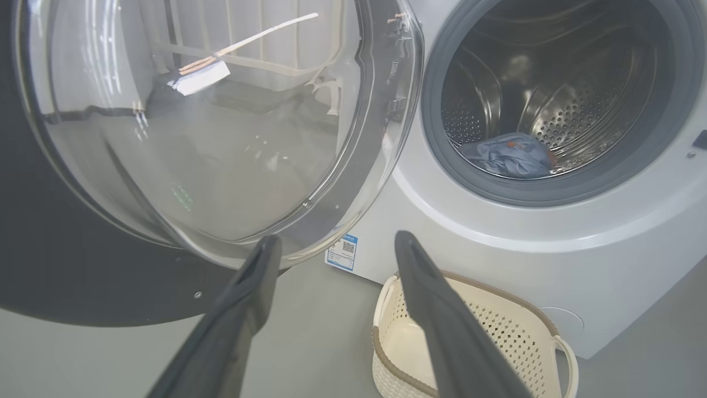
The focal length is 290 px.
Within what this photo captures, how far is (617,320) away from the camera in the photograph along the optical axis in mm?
485

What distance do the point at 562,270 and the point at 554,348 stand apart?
124 mm

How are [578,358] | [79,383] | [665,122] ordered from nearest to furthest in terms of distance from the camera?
1. [665,122]
2. [79,383]
3. [578,358]

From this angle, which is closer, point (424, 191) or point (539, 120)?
point (424, 191)

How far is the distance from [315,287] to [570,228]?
49.2cm

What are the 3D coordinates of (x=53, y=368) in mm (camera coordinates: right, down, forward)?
(-500, 283, 445)

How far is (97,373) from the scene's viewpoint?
0.453 meters

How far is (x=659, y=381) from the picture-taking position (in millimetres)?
541

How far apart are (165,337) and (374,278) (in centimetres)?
41.6

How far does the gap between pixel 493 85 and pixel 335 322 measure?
634mm

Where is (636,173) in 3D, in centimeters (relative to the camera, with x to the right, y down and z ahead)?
(38.0, -3.4, 38.1)

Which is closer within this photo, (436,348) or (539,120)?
(436,348)

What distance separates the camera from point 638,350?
0.595m

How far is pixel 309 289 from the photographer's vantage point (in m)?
0.645

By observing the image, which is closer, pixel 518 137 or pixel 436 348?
pixel 436 348

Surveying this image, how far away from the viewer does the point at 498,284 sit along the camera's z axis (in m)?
0.532

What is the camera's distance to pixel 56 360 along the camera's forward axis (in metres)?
0.456

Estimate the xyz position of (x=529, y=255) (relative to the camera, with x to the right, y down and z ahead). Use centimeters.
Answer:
(29.0, 9.3, 48.0)

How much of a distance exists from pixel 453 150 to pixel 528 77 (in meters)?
0.351

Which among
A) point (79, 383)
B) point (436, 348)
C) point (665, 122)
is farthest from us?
point (79, 383)

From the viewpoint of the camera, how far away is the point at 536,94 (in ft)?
2.111

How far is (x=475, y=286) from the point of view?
53.5cm

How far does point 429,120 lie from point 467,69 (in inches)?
11.96
